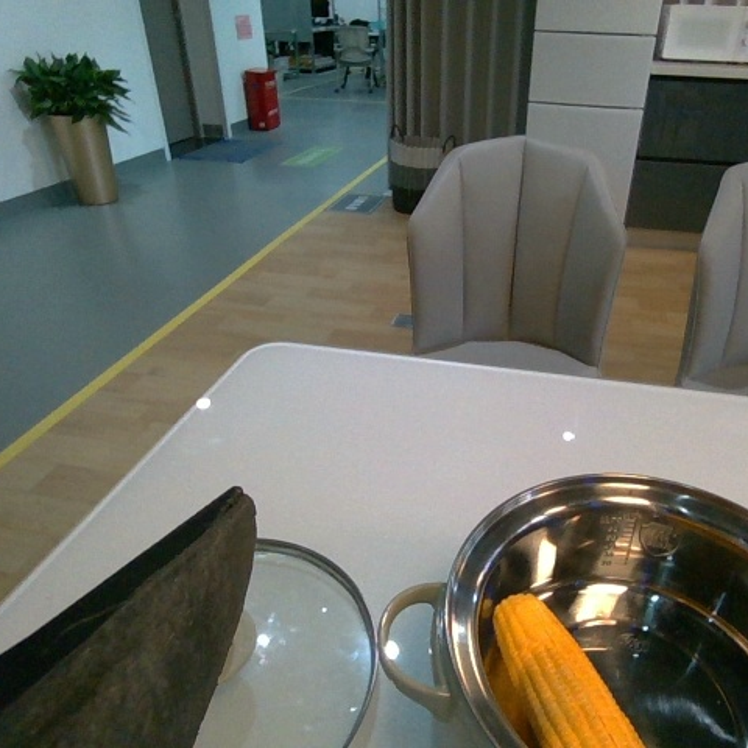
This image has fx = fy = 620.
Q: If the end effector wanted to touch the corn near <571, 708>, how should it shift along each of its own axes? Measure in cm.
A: Go 5.0 cm to the right, 21.8 cm down and 10.4 cm forward.
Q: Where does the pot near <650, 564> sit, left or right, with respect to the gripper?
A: Looks like right.
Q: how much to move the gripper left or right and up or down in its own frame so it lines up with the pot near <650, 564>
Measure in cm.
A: In the gripper's own frame, pointing the fingers straight at the pot near <650, 564> calls for a shift of 13.0 cm to the right and 25.4 cm down.
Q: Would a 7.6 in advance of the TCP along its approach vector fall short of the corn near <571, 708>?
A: no
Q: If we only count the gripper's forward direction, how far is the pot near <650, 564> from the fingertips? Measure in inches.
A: 9.1 in.
